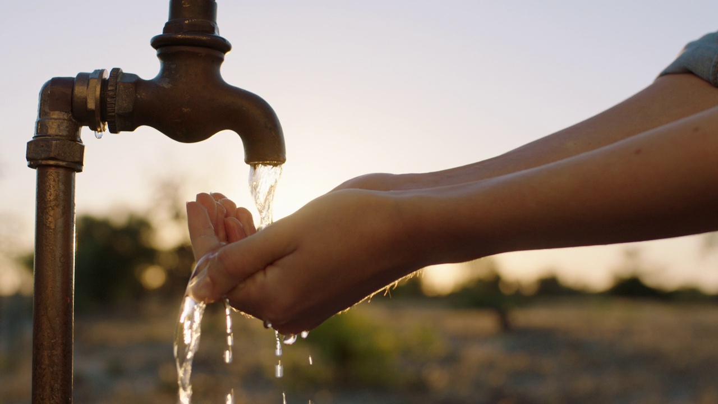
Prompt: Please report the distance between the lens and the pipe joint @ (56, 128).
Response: 58.8 centimeters

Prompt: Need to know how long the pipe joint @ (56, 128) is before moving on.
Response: 5.8 centimeters

